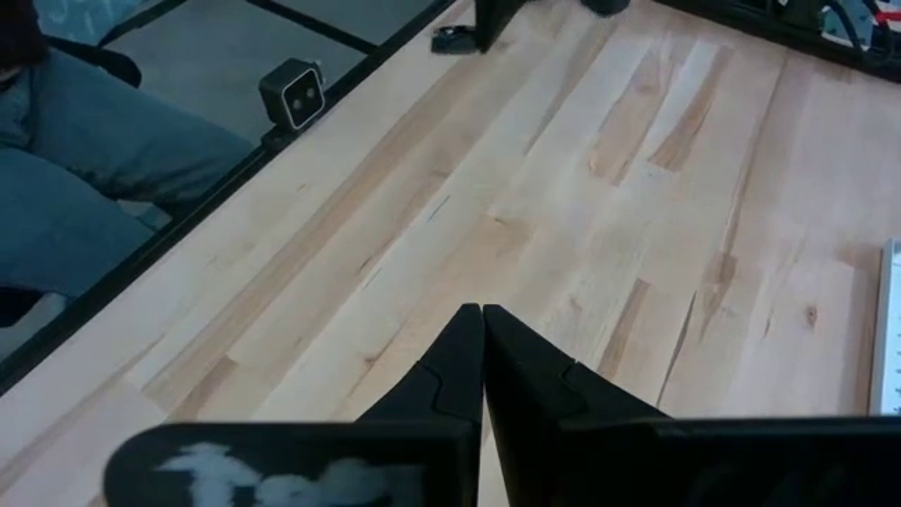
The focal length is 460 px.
[INFO] the small black box est. width (millimeters): 54
[INFO] distance from camera to the small black box (millimeters): 388
